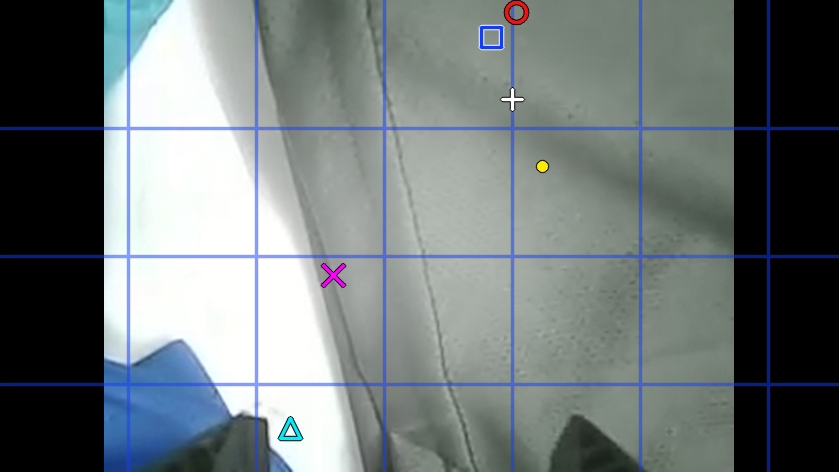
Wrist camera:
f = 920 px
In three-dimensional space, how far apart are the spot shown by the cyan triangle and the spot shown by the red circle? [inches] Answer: 3.4 in.
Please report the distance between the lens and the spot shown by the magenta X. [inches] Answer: 6.4 in.
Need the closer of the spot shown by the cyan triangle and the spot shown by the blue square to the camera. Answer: The spot shown by the blue square.
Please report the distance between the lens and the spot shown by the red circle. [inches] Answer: 5.8 in.
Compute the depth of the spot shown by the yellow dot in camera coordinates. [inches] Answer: 6.3 in.
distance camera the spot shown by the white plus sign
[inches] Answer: 6.0 in.
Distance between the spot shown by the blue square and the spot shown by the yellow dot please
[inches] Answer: 1.0 in.
